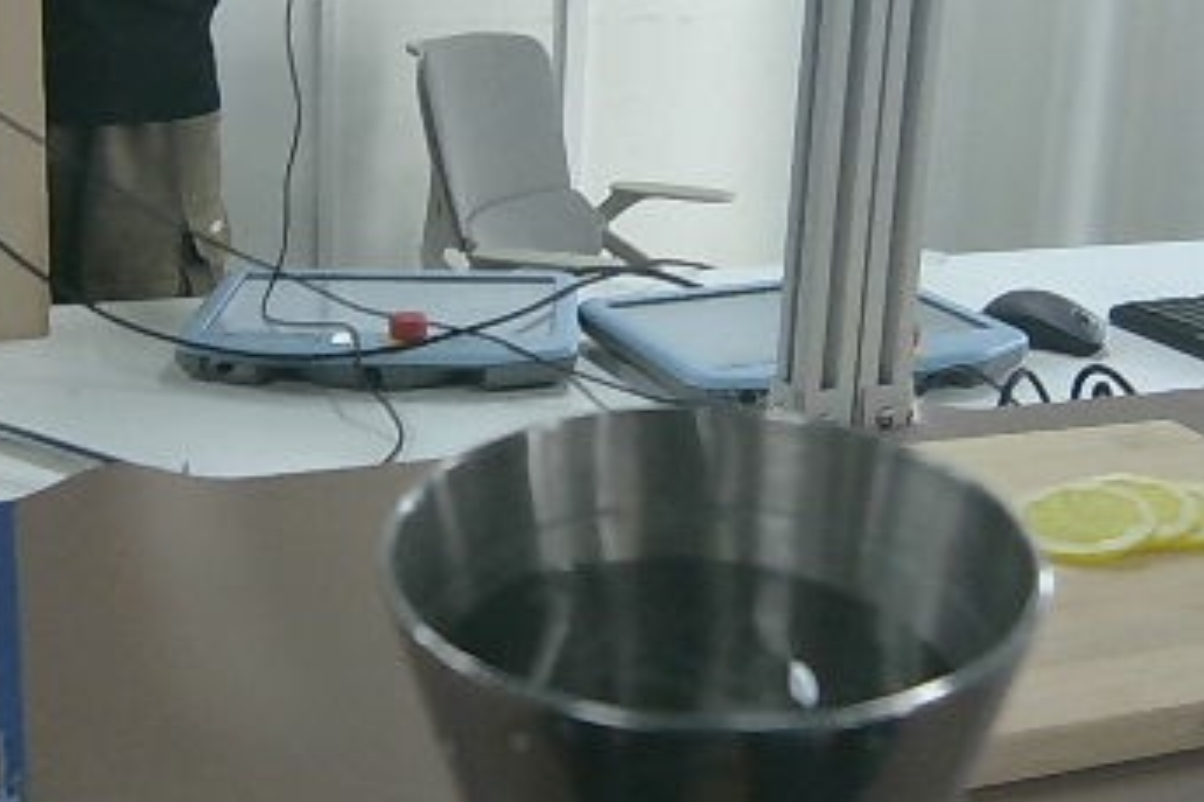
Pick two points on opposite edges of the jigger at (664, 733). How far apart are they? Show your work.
True size ≈ 6.3 cm
Opposite edges: (435, 733), (985, 733)
Size in the image = 985 - 435 = 550 px
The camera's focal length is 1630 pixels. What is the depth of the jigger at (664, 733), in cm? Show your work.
Distance = focal length × true size / size in the image = 1630 × 6.3 / 550 = 18.7 cm
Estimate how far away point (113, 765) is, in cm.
50.0
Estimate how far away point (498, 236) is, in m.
2.299
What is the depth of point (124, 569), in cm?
63.5
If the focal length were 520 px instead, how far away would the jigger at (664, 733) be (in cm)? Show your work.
Distance = focal length × true size / size in the image = 520 × 6.3 / 550 = 6.0 cm
